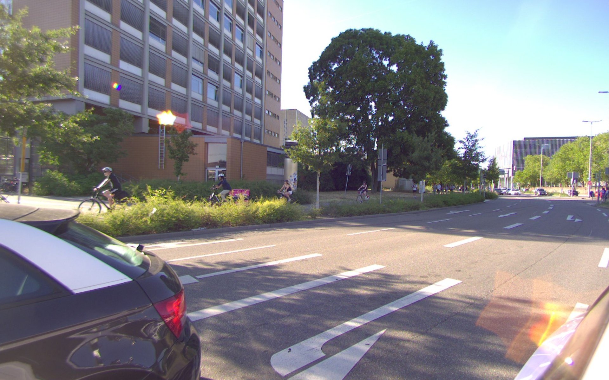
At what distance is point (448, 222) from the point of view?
14.0 m

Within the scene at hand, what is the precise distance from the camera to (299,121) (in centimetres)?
1451

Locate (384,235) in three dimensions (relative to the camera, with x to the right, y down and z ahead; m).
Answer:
(2.66, 1.49, 9.99)

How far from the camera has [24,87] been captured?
8.10 meters

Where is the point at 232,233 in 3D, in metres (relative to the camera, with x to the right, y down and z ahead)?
(-2.16, 1.44, 10.04)

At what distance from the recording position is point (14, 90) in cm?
728

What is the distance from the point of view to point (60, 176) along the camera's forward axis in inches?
902

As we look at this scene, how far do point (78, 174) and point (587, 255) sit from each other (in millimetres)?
29233

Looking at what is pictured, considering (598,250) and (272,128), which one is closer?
(598,250)

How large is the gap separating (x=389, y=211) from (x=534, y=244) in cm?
988

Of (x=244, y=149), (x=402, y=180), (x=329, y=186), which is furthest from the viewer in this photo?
(x=402, y=180)

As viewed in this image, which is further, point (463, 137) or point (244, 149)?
point (463, 137)

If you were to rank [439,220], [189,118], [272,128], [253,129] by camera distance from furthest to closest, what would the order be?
[272,128]
[253,129]
[189,118]
[439,220]

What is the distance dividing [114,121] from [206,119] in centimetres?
1759

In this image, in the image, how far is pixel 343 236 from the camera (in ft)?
31.2

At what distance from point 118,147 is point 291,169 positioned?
13.6m

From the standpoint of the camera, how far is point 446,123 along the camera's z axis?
33.3 m

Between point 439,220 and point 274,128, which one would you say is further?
point 274,128

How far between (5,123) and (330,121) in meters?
10.6

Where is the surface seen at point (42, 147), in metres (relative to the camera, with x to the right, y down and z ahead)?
(-18.67, -2.69, 22.75)

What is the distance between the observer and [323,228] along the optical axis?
442 inches

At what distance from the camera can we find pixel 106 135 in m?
24.9

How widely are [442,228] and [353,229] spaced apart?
3462 millimetres
